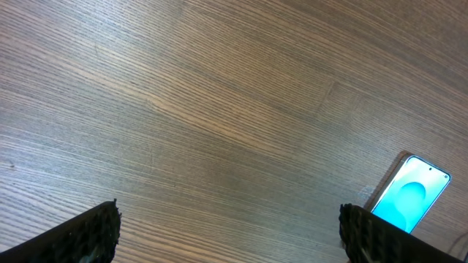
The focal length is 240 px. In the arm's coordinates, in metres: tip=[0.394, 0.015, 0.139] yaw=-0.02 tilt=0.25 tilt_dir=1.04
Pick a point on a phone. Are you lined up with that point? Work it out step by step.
Phone: at (418, 181)
Spot straight below the gripper: (215, 130)
Error right in the picture ~ 0.241 m
Error up in the picture ~ -0.066 m
Picture right, in the arm's axes = (cos(yaw), sin(yaw)) = (cos(-0.02), sin(-0.02)) = (1.000, -0.020)
Picture up, in the arm's axes = (-sin(yaw), cos(yaw)) = (0.020, 1.000)
Move = error right * picture right + error up * picture up = 0.241 * (1.000, -0.020) + (-0.066) * (0.020, 1.000) = (0.240, -0.071) m
Goal = tip + move = (0.394, 0.015) + (0.240, -0.071) = (0.634, -0.056) m
Distance to move = sqrt(0.240**2 + (-0.071)**2) = 0.250 m
Lined up (within 0.02 m)? 0.250 >= 0.02, so no
